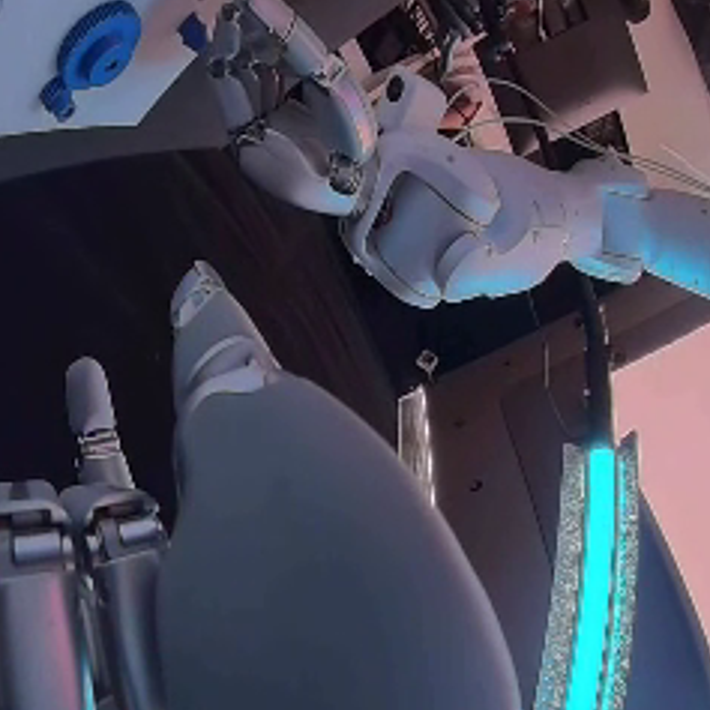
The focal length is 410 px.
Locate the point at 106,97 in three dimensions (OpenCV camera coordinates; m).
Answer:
(-0.190, -0.186, 0.276)

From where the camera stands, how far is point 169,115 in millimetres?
425

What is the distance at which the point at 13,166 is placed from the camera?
9.34 inches

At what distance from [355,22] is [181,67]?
1.148 ft

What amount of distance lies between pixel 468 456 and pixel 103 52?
2.167 metres

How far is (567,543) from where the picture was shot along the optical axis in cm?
56.1

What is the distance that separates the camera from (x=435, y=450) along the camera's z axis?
7.516 feet

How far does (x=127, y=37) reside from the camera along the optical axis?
0.698ft

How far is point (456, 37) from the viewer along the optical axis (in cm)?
126.5

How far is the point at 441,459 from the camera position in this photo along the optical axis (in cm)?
221.3

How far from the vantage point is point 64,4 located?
0.518 feet

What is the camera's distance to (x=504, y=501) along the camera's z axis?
183.6 cm

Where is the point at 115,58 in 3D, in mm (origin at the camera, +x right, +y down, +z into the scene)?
(-139, -165, 211)

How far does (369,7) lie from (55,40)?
50.7cm

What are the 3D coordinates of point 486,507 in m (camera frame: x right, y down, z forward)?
(0.642, 0.538, 1.856)

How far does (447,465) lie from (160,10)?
212.8cm

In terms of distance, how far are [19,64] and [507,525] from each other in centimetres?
194.6
